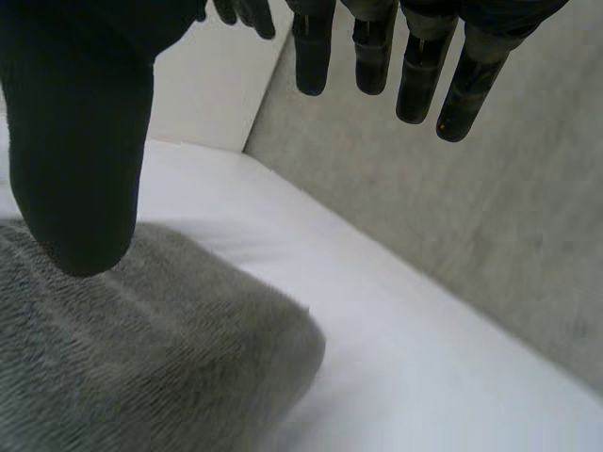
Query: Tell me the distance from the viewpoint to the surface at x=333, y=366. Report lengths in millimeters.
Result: 338 millimeters
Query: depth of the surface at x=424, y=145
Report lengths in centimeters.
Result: 68.9 centimeters
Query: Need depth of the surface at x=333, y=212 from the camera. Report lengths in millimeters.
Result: 810 millimeters
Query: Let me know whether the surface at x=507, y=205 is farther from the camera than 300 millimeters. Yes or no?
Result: Yes
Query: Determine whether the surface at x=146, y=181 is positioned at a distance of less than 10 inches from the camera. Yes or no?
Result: No
